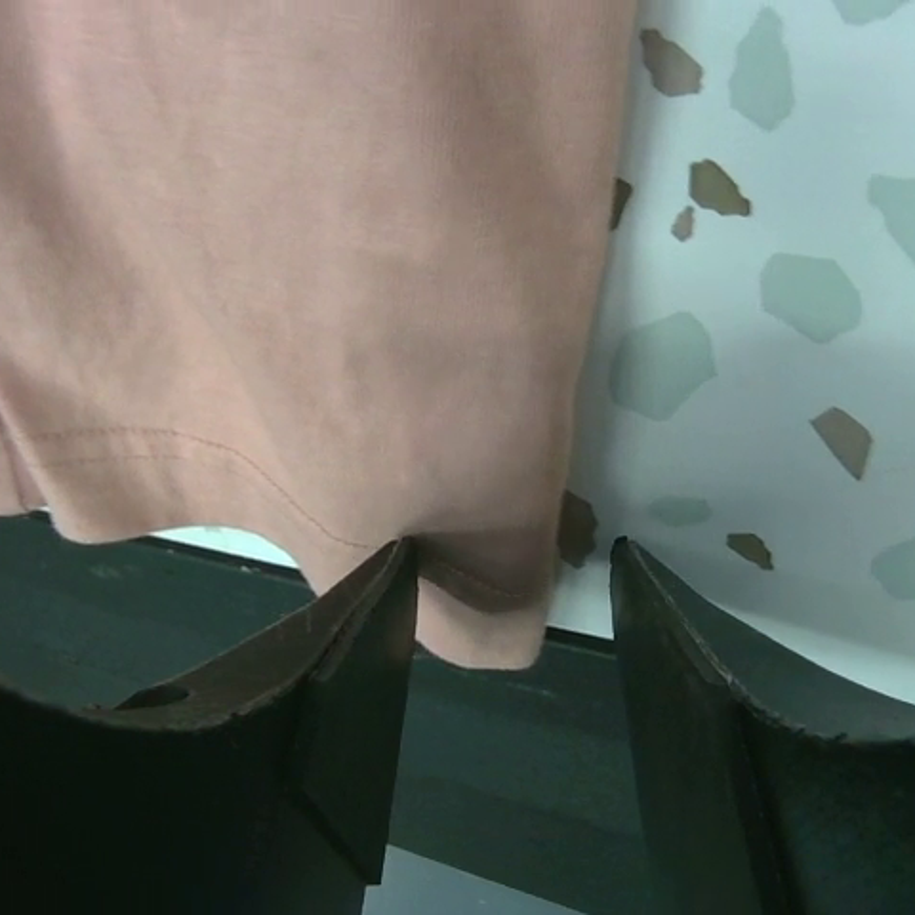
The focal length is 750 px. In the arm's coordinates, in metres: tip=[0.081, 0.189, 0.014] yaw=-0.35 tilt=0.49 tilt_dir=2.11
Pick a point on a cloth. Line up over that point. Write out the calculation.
Cloth: pixel (248, 265)
Spot straight below the gripper: (513, 559)
Error right in the picture ≈ -0.049 m
Error up in the picture ≈ 0.055 m
Picture right, in the arm's axes = (cos(yaw), sin(yaw)) = (cos(-0.35), sin(-0.35)) = (0.939, -0.343)
Picture up, in the arm's axes = (-sin(yaw), cos(yaw)) = (0.343, 0.939)
Move = error right * picture right + error up * picture up = -0.049 * (0.939, -0.343) + 0.055 * (0.343, 0.939) = (-0.027, 0.068) m
Target = tip + move = (0.081, 0.189) + (-0.027, 0.068) = (0.054, 0.257) m
Length of the move = sqrt((-0.027)^2 + 0.068^2) = 0.073 m
Already lined up (within 0.02 m)? 0.073 >= 0.02, so no
